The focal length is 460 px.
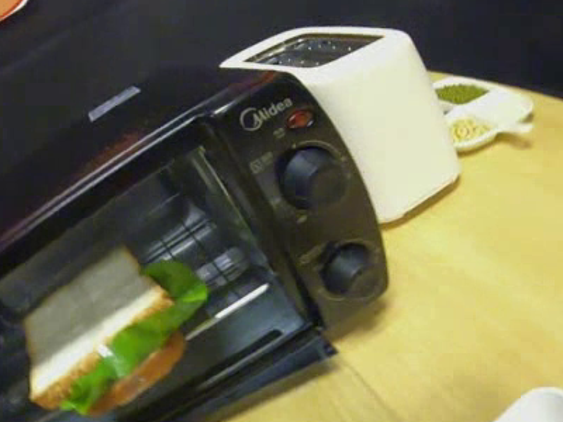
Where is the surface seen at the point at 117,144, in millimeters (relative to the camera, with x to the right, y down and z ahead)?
(-74, -38, 207)

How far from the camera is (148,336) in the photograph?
19.9 cm

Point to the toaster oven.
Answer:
(107, 283)

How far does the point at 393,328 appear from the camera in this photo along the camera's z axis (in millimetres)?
286

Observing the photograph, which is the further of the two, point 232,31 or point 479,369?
point 232,31

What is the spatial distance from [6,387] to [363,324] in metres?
0.257

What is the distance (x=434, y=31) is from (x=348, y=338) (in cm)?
79.3

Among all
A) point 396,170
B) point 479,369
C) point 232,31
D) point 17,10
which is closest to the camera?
point 479,369

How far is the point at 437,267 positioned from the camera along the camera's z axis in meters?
0.320

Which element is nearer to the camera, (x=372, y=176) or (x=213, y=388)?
(x=213, y=388)

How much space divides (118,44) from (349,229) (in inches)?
20.70

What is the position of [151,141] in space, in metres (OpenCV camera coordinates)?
(-0.053, -0.035, 0.191)

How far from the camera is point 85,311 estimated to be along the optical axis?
23.1cm

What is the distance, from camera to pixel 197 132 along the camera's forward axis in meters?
0.197

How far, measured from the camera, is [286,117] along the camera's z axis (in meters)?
0.205

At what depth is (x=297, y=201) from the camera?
21.6 cm

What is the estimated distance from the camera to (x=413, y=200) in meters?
0.369

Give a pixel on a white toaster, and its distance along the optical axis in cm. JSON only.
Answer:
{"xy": [369, 116], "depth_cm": 33.0}

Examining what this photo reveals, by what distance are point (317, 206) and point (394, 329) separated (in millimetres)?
124
